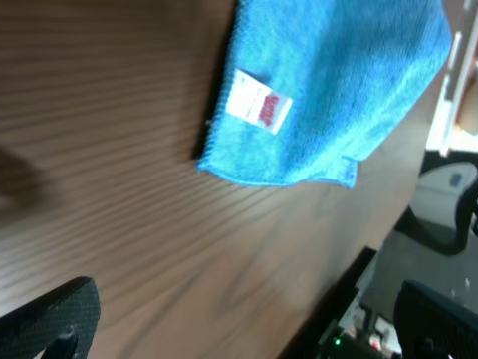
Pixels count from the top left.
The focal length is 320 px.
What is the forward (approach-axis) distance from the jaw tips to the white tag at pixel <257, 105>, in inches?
approximately 3.8 in

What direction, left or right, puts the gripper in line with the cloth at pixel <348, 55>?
right

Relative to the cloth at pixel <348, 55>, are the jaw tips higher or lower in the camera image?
lower

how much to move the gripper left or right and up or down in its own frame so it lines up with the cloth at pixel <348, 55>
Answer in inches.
right by 2.7 in and up by 2.1 in

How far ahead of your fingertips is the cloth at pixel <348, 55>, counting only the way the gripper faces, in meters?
approximately 0.155 m

